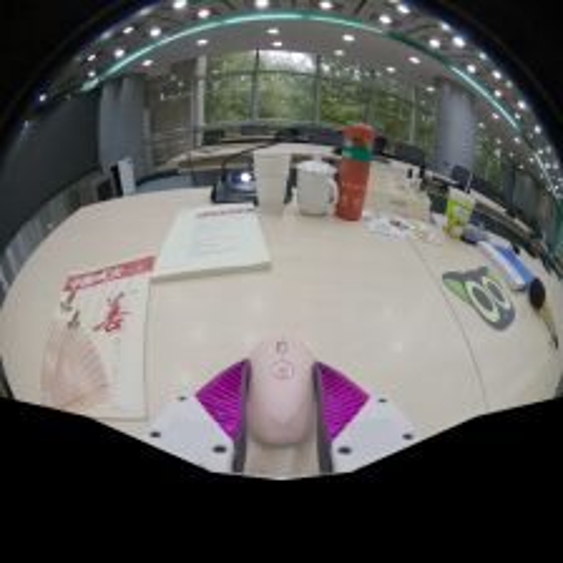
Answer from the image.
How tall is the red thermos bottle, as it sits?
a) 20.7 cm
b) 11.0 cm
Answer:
a
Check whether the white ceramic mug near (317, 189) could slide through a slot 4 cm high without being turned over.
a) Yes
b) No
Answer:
b
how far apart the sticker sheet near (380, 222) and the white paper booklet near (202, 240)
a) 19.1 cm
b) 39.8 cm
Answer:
b
